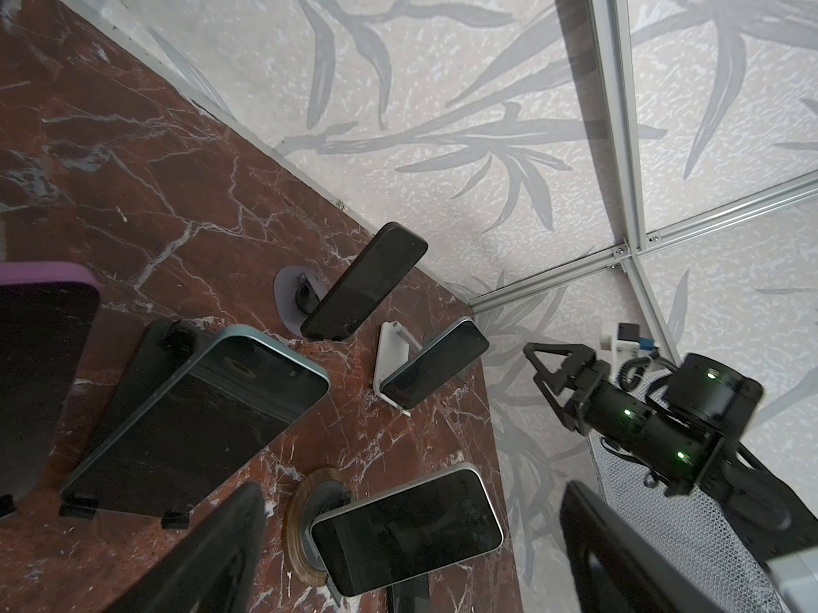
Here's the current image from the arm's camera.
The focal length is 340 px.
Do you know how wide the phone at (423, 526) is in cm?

Width-wise, the phone at (423, 526) comes in at 7.4 cm.

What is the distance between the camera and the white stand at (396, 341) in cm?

Relative to the camera, the white stand at (396, 341) sits at a depth of 52.8 cm.

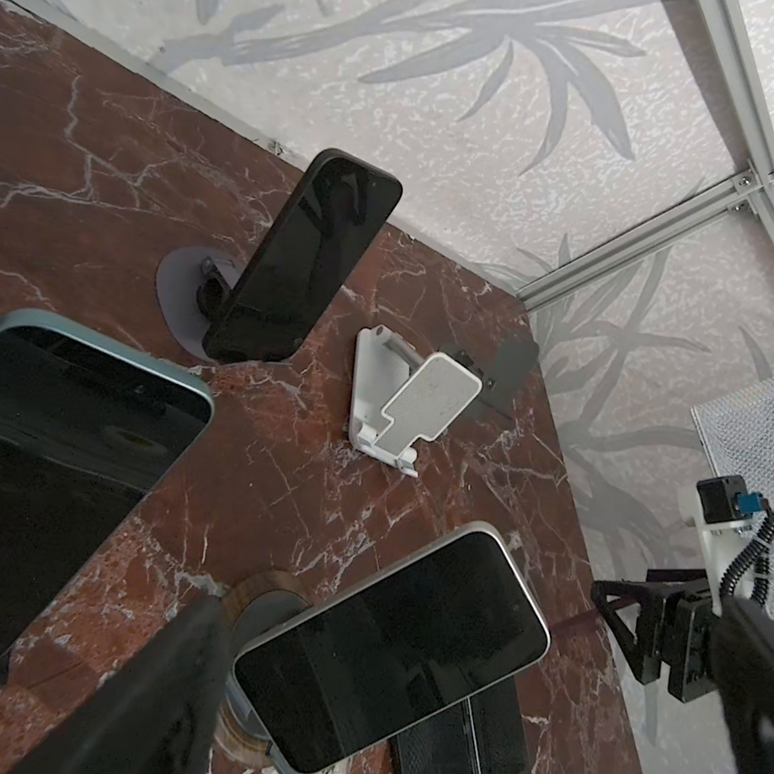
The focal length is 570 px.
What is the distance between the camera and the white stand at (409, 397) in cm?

Relative to the camera, the white stand at (409, 397) sits at a depth of 45.2 cm.

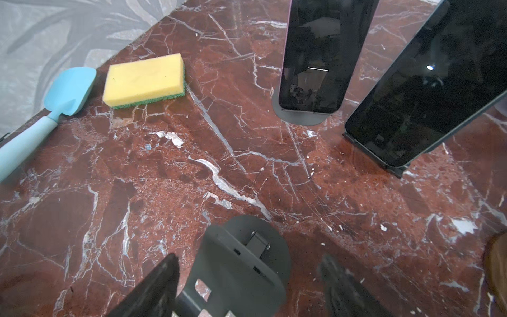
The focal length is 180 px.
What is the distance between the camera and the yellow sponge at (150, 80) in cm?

Relative to the camera, the yellow sponge at (150, 80) sits at a depth of 26.6 cm.

